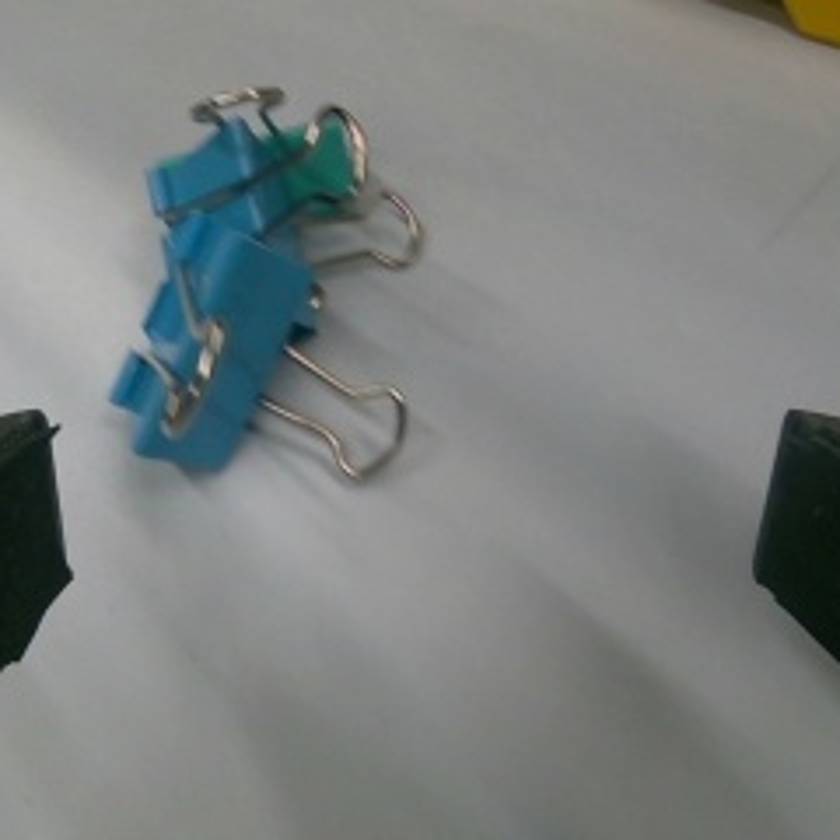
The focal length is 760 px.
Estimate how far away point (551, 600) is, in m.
0.125
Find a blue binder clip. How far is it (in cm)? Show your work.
Location: (229, 302)
Opposite edges: (144, 324), (408, 416)
Span in pixels = sqrt((408 - 144)**2 + (416 - 324)**2) = 280 px
Real span ~ 5.6 cm
Distance from the camera = focal length * real span / span in pixels = 760 * 5.6 / 280 = 15.2 cm
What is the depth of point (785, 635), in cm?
11.7
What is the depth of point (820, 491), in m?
0.085
